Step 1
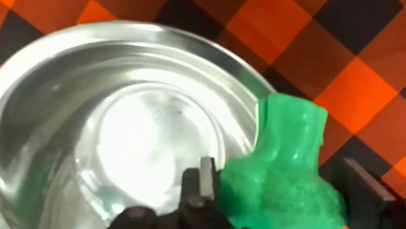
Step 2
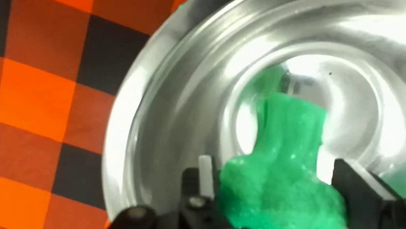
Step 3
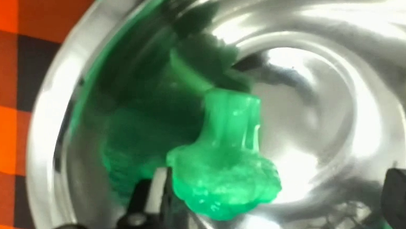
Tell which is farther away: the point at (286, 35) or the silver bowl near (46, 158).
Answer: The point at (286, 35).
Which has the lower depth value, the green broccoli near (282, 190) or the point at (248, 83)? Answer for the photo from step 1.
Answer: The green broccoli near (282, 190).
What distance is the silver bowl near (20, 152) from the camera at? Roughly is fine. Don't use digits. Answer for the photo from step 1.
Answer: Twenty-three centimetres.
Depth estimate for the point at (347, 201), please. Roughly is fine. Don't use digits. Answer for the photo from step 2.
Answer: Fifteen centimetres.
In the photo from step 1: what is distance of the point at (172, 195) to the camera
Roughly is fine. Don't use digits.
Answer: Twenty-eight centimetres.
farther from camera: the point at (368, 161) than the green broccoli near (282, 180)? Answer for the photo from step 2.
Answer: Yes.
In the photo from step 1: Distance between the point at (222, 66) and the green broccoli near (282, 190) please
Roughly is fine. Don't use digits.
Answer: Eight centimetres.
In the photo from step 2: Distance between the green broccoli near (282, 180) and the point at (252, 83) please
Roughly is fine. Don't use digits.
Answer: Seven centimetres.
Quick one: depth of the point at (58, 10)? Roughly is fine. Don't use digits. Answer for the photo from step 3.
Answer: Eighteen centimetres.
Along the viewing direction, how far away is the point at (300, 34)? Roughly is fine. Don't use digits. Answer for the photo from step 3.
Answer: Seventeen centimetres.
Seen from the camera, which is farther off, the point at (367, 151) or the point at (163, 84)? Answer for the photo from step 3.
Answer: The point at (367, 151).
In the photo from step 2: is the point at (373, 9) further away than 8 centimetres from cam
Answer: Yes.
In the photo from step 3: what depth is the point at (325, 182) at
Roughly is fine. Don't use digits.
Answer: Nineteen centimetres.
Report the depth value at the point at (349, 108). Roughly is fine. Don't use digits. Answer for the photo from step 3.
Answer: Eighteen centimetres.
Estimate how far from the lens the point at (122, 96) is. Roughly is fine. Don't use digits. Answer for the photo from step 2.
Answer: Fourteen centimetres.
